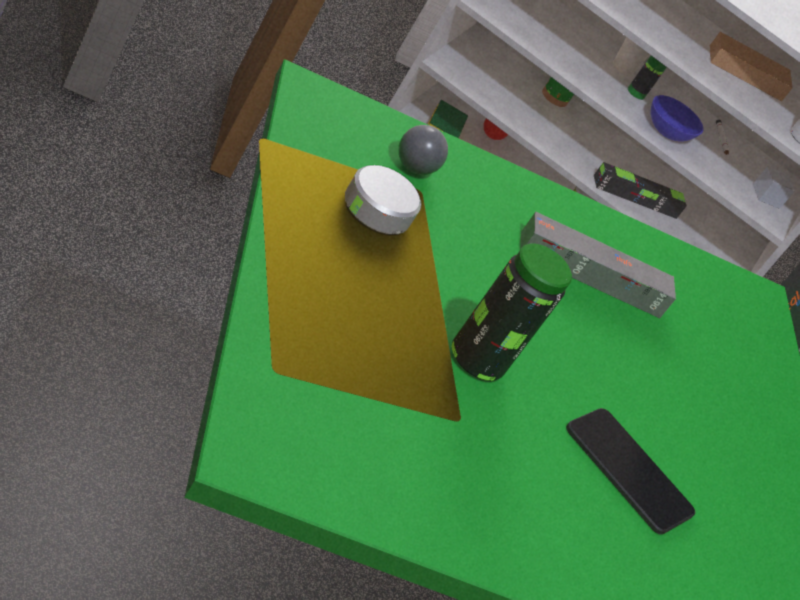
In the depth comparison of the jar at <511, 312> and the ball at <423, 150>, the closer one is the jar.
In the depth comparison of the spot at pixel <288, 565> and the box at <603, 266>, the closer one is the box at <603, 266>.
In the depth comparison of the spot at pixel <579, 443> and the spot at pixel <3, 66>, the closer one is the spot at pixel <579, 443>.
In the depth comparison of the spot at pixel <38, 29> and the spot at pixel <524, 287>, the closer one is the spot at pixel <524, 287>.
Seen from the camera, the can at <382, 200> lies at a depth of 1.77 m.
